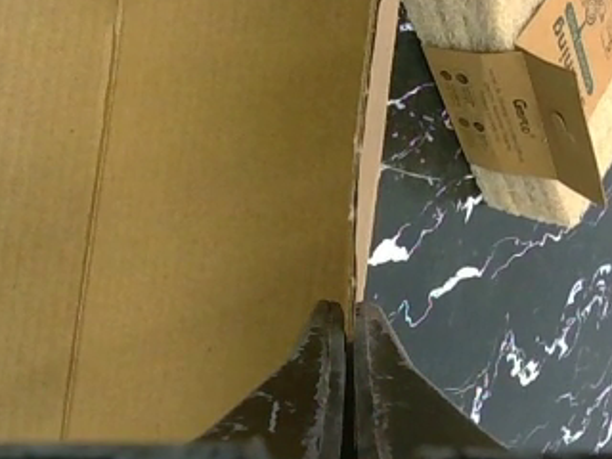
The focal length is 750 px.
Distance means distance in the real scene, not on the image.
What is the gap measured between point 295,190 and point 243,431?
0.11m

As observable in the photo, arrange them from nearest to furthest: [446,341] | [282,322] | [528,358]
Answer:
[282,322] → [446,341] → [528,358]

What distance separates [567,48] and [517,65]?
44 mm

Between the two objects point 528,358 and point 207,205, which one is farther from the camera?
point 528,358

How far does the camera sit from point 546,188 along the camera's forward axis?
355mm

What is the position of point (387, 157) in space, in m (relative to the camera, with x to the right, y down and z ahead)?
(0.036, -0.032, 0.328)

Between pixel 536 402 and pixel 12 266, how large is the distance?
1.287 ft

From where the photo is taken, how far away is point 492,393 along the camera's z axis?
0.45 meters

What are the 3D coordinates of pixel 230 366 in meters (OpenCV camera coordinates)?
(-0.019, 0.035, 0.195)

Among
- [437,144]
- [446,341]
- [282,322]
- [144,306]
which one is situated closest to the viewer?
[282,322]

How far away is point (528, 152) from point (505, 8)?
75mm

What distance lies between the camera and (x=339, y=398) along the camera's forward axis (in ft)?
0.32

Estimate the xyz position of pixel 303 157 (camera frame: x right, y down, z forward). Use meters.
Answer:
(0.000, -0.018, 0.187)

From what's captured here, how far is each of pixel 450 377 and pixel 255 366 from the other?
0.779 feet

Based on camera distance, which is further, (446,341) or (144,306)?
(446,341)

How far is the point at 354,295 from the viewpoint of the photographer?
0.443ft

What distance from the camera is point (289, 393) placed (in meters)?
0.10

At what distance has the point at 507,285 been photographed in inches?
17.26

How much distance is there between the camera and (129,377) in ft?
0.69

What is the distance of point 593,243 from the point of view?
0.53m

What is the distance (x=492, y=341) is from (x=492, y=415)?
5.1cm

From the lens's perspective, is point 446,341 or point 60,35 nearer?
point 60,35

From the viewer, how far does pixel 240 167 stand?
0.649 feet
